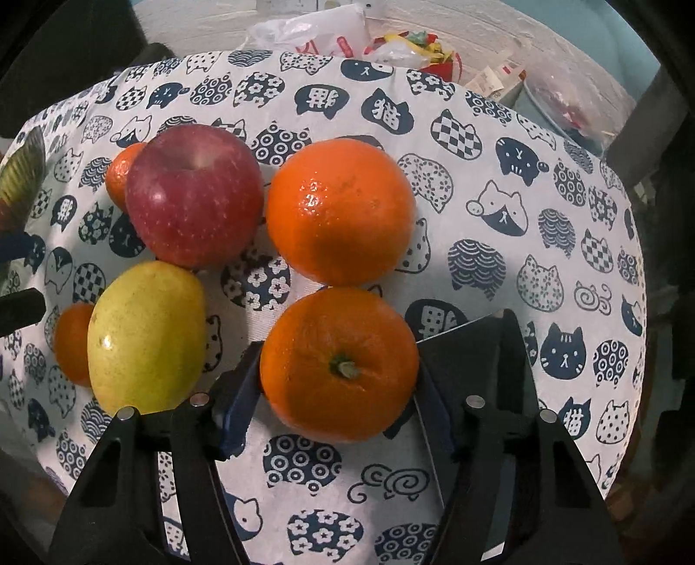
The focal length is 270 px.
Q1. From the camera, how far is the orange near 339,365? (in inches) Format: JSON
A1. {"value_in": 3.1}

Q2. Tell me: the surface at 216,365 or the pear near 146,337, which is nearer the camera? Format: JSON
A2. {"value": "pear near 146,337"}

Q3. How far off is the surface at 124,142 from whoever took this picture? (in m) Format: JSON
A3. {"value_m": 0.155}

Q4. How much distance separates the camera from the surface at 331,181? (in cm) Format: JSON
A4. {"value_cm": 9.5}

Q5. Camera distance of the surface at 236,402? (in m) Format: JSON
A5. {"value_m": 0.075}

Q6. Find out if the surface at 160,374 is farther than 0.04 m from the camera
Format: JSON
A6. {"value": true}

